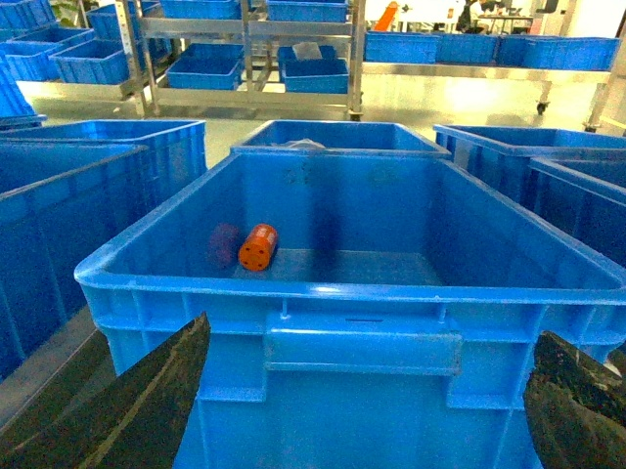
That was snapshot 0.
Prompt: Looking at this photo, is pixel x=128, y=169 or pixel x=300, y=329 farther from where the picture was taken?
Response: Pixel x=128, y=169.

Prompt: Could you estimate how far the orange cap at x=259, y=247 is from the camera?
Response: 21.6 inches.

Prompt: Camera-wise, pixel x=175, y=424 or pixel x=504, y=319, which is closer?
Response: Pixel x=175, y=424.

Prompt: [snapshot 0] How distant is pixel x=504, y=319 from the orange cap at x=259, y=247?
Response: 15.2 inches.

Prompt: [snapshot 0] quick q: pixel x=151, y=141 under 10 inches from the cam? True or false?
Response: False.

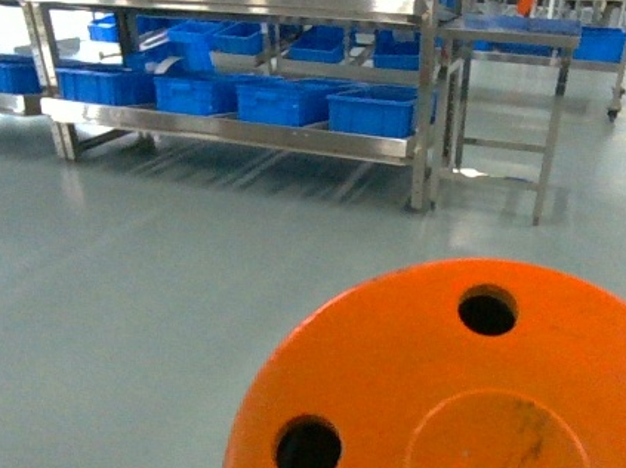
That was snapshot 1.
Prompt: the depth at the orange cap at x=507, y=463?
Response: 2.7 inches.

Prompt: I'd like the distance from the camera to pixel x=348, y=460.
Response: 2.9 inches.

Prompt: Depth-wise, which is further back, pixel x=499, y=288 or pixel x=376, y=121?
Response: Pixel x=376, y=121.

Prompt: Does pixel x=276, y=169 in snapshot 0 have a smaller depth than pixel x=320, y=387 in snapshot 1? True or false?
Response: False.

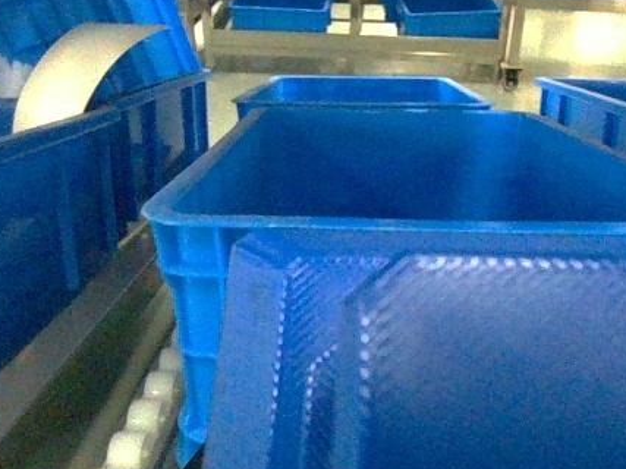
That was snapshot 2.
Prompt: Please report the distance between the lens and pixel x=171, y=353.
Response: 19.4 inches.

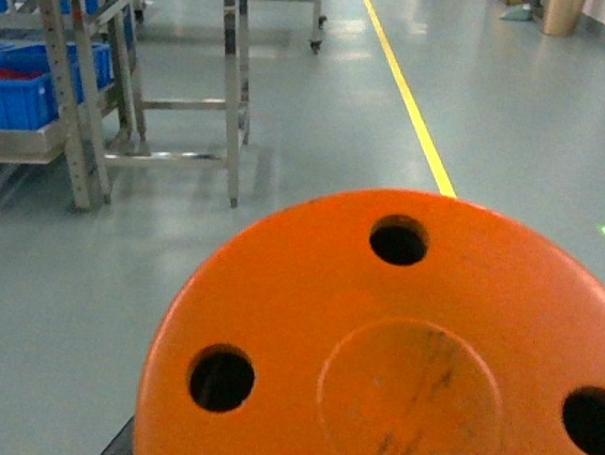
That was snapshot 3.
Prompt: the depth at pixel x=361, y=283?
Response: 3.2 inches.

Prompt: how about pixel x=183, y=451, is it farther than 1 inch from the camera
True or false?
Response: True.

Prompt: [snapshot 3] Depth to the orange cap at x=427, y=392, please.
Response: 2.9 inches.

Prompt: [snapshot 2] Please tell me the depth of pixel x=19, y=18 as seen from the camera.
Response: 27.5 inches.

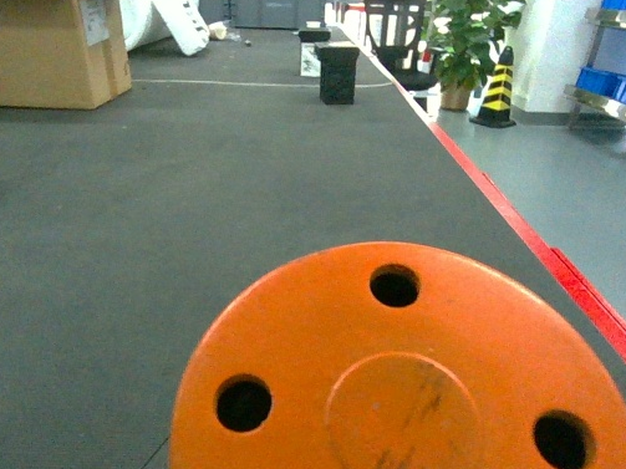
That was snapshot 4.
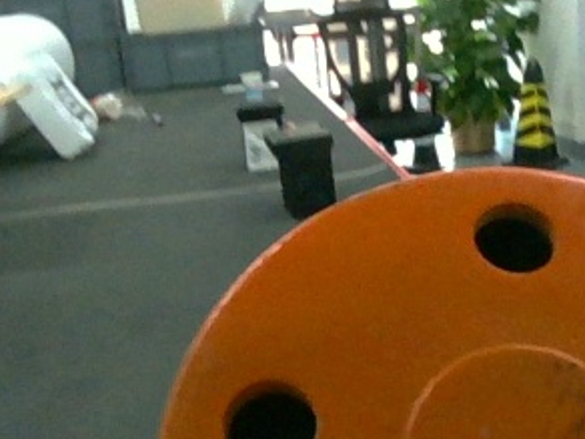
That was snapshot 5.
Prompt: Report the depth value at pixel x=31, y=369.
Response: 35.6 inches.

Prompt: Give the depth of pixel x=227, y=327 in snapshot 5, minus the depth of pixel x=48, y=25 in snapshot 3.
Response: -64.0 inches.

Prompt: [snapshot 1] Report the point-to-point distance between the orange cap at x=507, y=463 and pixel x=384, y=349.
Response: 0.9 inches.

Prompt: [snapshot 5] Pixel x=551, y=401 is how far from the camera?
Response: 2.8 inches.

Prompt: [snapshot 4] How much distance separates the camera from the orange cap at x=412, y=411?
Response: 2.7 inches.

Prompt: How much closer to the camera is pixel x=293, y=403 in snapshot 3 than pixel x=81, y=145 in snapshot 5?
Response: 76.5 inches.

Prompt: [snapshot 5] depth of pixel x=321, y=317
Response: 3.0 inches.

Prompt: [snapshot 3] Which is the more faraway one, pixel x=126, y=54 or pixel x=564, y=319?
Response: Pixel x=126, y=54.

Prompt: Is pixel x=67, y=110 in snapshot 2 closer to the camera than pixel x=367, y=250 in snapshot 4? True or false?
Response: False.

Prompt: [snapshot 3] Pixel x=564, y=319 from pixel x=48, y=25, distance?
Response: 75.1 inches.

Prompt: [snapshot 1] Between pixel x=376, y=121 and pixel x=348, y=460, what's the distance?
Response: 97.0 inches.

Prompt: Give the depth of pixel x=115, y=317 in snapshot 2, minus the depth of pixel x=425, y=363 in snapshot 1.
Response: 17.4 inches.

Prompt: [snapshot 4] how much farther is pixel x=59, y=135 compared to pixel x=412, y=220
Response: 10.7 inches.

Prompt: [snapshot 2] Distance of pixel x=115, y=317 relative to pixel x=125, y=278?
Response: 2.5 inches.

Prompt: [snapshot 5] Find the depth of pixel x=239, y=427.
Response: 3.0 inches.

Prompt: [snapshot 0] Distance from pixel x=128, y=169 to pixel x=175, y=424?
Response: 22.4 inches.

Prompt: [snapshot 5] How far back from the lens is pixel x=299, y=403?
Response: 3.0 inches.

